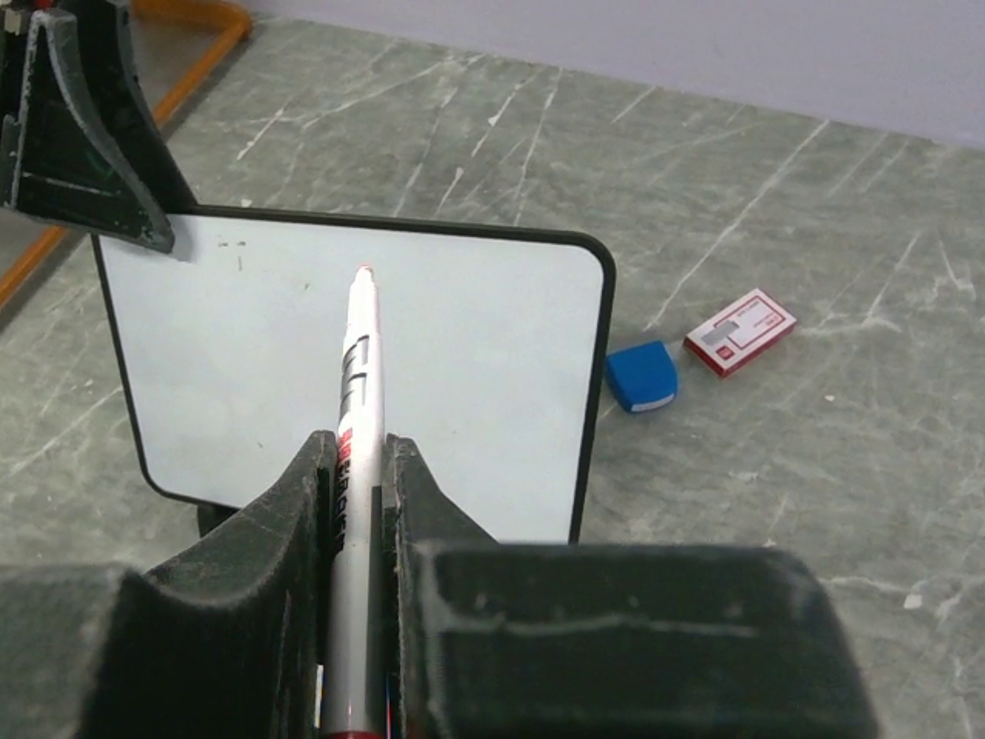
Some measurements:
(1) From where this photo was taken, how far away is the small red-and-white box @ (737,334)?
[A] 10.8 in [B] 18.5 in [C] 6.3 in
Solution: B
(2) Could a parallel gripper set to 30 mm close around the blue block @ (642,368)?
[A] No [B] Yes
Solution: A
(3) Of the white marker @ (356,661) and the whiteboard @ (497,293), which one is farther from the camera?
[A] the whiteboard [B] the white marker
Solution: A
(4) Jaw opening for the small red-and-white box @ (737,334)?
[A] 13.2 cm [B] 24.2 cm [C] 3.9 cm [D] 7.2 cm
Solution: C
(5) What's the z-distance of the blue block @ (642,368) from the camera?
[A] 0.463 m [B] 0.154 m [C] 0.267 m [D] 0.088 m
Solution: A
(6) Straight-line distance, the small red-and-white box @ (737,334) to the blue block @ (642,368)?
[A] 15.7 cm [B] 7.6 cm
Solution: B
